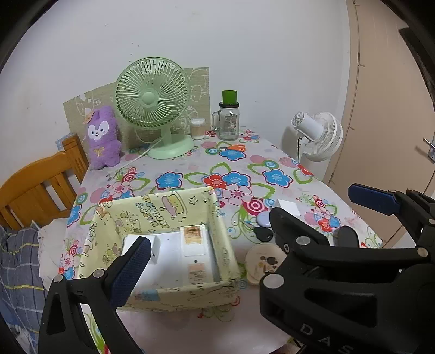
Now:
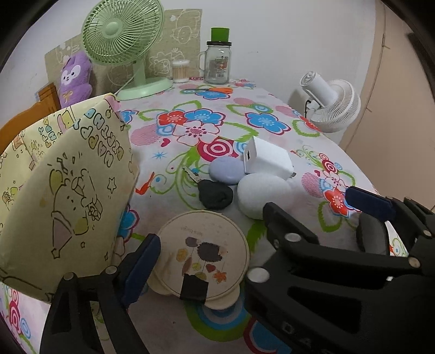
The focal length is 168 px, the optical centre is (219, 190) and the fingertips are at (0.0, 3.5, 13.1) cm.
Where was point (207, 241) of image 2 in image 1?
[269, 256]
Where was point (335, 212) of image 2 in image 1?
[324, 231]
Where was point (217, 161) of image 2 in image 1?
[259, 215]
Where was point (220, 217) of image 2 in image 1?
[271, 245]
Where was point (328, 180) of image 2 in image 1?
[319, 214]
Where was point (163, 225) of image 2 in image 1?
[246, 255]
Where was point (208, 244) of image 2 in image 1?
[270, 257]
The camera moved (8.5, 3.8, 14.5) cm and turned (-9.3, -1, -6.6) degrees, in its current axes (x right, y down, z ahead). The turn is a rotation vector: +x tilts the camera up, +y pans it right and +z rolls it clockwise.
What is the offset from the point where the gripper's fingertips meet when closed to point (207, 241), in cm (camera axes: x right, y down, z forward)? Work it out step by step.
Match in image 1: (269, 256)
Lens distortion: too large to triangulate
Depth: about 12.3 cm
Right of the camera: about -0.9 cm
Down from the camera: about 3.9 cm
From the fingertips = (right, down, depth) - fingertips = (-0.9, 3.9, 12.3) - (0.0, 3.5, 13.1) = (-0.9, 0.4, -0.8) cm
Would closing now pinch that exact spot? yes
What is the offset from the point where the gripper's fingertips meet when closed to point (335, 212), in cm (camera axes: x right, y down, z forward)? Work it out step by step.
Match in image 1: (324, 231)
Lens distortion: too large to triangulate
Depth: about 15.4 cm
Right of the camera: about 13.1 cm
Down from the camera: about 2.5 cm
From the fingertips = (right, down, depth) - fingertips = (13.1, 2.5, 15.4) - (0.0, 3.5, 13.1) = (13.1, -1.0, 2.3) cm
Would closing now pinch that exact spot? no
